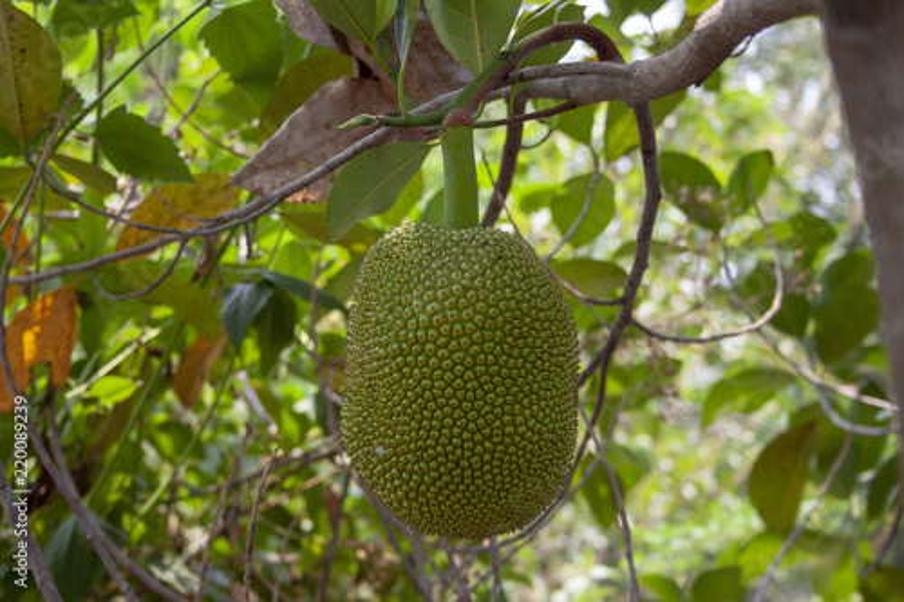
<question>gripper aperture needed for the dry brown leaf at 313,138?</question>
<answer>6.8 cm</answer>
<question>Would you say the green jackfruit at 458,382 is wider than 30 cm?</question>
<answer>no</answer>
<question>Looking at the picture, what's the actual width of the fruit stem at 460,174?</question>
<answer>2.8 cm</answer>
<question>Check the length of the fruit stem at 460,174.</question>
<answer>10.0 cm</answer>
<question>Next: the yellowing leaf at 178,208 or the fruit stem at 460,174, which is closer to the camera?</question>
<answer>the fruit stem</answer>
